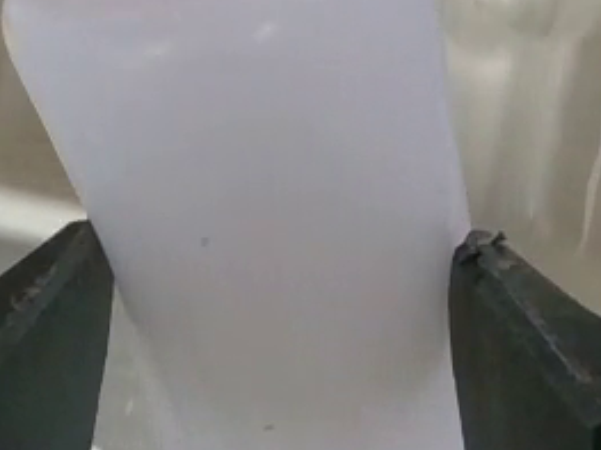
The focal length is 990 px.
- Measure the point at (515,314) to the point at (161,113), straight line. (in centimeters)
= 4.5
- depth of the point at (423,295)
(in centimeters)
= 14.0
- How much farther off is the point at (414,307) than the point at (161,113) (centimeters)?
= 2.6
